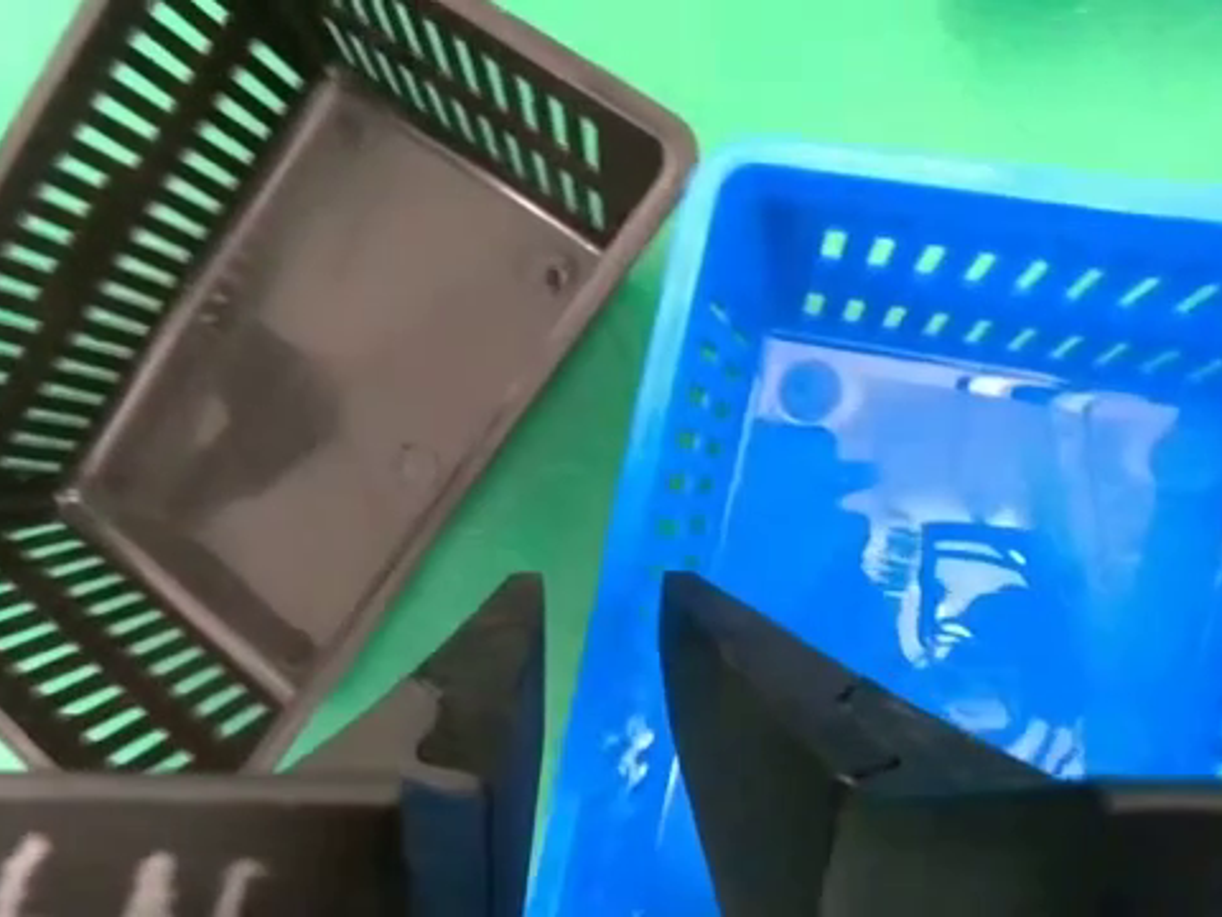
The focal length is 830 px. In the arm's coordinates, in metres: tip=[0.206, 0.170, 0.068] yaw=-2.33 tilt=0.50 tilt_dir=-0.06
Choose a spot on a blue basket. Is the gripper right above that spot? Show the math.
Blue basket: at (983, 434)
Spot straight below the gripper: (601, 607)
Gap right in the image ≈ 0.057 m
Gap up in the image ≈ 0.025 m
Image right, in the arm's axes = (cos(yaw), sin(yaw)) = (cos(-2.33), sin(-2.33)) = (-0.688, -0.725)
Image up, in the arm's axes = (-sin(yaw), cos(yaw)) = (0.725, -0.688)
Move = gap right × image right + gap up × image up = 0.057 × (-0.688, -0.725) + 0.025 × (0.725, -0.688) = (-0.021, -0.059) m
Target = tip + move = (0.206, 0.170) + (-0.021, -0.059) = (0.185, 0.111) m
Distance to move = √((-0.021)² + (-0.059)²) = 0.063 m
Lined up (within 0.02 m)? 0.063 ≥ 0.02, so no
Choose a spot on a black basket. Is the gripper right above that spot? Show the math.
Black basket: at (322, 202)
Spot straight below the gripper: (601, 607)
Gap right in the image ≈ -0.086 m
Gap up in the image ≈ 0.084 m
Image right, in the arm's axes = (cos(yaw), sin(yaw)) = (cos(-2.33), sin(-2.33)) = (-0.688, -0.725)
Image up, in the arm's axes = (-sin(yaw), cos(yaw)) = (0.725, -0.688)
Move = gap right × image right + gap up × image up = -0.086 × (-0.688, -0.725) + 0.084 × (0.725, -0.688) = (0.120, 0.005) m
Target = tip + move = (0.206, 0.170) + (0.120, 0.005) = (0.326, 0.175) m
Distance to move = √(0.120² + 0.005²) = 0.120 m
Lined up (within 0.02 m)? 0.120 ≥ 0.02, so no
